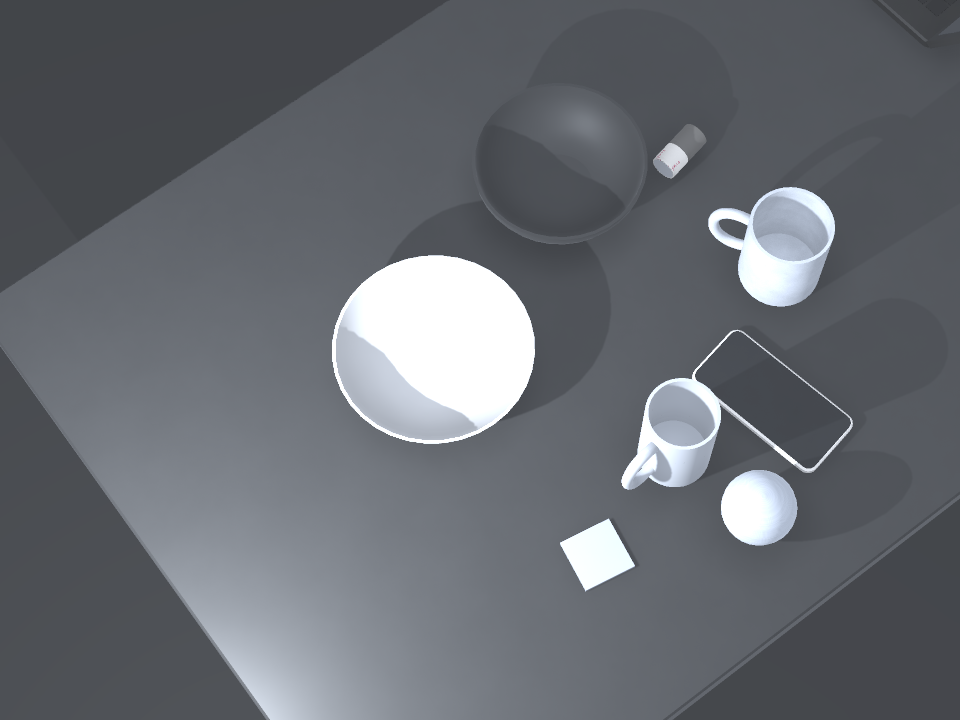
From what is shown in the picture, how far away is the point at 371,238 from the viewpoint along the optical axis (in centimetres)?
188.1

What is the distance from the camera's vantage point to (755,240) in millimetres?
1770

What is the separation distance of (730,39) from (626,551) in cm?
54.0

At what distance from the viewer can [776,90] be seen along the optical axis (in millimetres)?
1935

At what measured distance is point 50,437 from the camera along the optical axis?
2.62m

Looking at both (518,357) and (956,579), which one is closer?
(518,357)

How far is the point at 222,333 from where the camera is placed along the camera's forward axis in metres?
1.85

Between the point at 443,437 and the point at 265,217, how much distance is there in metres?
0.29

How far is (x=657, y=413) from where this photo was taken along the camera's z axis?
1.77 m

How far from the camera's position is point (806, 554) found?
176.0 cm

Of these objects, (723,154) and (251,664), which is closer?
(251,664)

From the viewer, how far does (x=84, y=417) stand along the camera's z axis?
181.8 centimetres

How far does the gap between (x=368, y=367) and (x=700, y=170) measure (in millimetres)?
378

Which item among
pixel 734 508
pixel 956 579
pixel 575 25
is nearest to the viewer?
pixel 734 508

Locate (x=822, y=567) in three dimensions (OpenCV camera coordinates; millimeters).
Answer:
(305, 185, 1755)

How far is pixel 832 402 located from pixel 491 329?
12.60 inches

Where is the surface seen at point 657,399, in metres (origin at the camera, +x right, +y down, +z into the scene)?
(0.156, 0.035, 1.733)
